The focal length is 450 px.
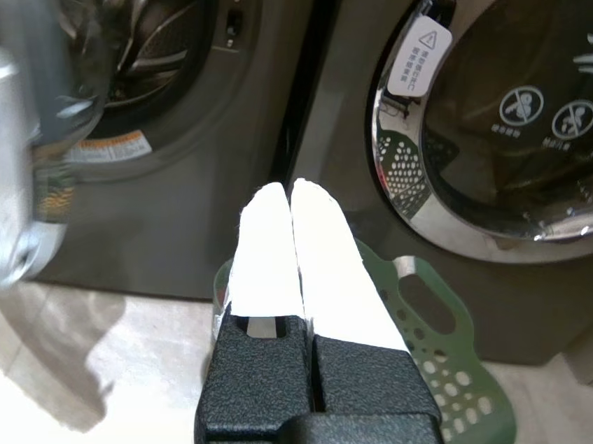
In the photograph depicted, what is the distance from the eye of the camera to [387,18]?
546 millimetres

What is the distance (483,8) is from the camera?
0.537m

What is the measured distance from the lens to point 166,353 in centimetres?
81.4

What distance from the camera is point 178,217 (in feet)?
2.499

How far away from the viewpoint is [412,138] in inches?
25.11

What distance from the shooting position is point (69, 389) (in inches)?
28.40

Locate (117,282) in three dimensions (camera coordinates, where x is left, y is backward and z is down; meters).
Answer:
(0.348, -0.853, 0.117)

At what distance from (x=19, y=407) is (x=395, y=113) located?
28.36 inches

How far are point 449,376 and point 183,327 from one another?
1.571 ft

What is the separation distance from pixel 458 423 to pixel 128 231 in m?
0.585

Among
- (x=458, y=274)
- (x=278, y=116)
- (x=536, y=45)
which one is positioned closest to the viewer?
(x=536, y=45)

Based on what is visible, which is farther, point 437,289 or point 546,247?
point 546,247

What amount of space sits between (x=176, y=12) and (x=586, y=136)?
1.868 feet

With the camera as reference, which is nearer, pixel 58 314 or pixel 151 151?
pixel 151 151

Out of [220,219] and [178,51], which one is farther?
[220,219]

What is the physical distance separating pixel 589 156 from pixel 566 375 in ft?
1.880

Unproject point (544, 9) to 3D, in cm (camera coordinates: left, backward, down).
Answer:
(-28.2, -54.2, -24.4)

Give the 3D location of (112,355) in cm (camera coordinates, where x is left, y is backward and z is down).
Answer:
(32.7, -78.2, 23.7)

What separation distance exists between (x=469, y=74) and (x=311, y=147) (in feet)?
0.753

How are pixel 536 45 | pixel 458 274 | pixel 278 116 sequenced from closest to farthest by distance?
1. pixel 536 45
2. pixel 278 116
3. pixel 458 274

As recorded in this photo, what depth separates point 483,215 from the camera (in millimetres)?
735

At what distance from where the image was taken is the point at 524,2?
53.5 cm

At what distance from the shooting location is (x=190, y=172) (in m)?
0.704
